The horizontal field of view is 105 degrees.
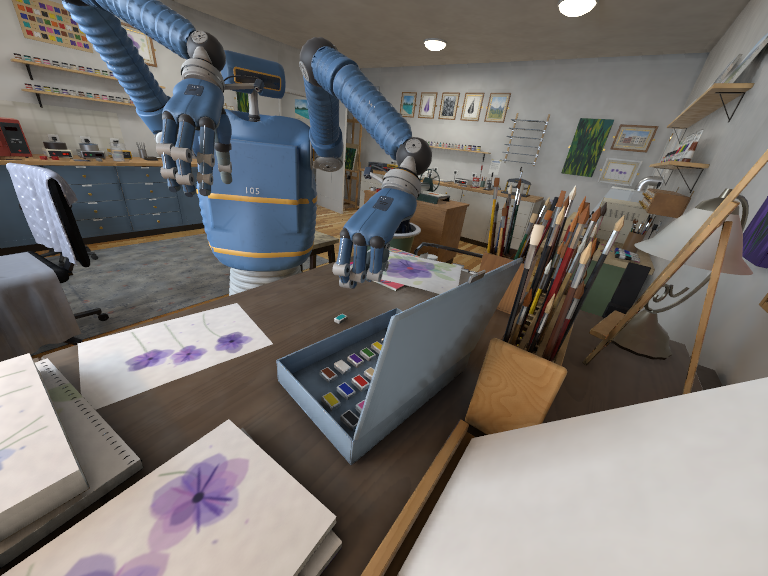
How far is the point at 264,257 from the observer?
49.13 inches

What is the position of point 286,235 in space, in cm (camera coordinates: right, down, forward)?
(-41.9, -22.6, 126.0)

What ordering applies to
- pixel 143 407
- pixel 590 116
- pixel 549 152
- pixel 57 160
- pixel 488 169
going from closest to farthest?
pixel 143 407, pixel 57 160, pixel 590 116, pixel 549 152, pixel 488 169

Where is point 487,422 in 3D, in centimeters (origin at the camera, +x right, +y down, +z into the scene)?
(15.7, 20.5, 44.6)

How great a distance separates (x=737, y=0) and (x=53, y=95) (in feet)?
20.714

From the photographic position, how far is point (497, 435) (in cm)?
39.4

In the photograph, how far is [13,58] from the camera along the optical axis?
276.3cm

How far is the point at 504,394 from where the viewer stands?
1.359 feet

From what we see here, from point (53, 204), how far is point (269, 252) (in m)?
1.319

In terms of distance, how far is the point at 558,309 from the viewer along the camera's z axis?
579 mm

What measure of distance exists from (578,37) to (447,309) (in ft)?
15.042

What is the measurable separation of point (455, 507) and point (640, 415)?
206 mm

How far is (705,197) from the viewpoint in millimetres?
1376

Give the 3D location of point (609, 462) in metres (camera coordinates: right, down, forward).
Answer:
(0.192, 0.149, 0.250)

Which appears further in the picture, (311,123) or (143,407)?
(311,123)

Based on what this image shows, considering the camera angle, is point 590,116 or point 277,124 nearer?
point 277,124

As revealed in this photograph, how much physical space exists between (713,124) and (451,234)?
2.186m

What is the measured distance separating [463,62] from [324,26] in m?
2.214

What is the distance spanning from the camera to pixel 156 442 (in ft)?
1.286

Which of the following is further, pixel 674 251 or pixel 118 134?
pixel 118 134

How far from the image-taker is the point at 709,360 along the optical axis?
0.792 m

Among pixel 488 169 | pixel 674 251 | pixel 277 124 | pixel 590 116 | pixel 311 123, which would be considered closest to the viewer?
pixel 674 251

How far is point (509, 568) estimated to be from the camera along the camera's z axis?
221 mm
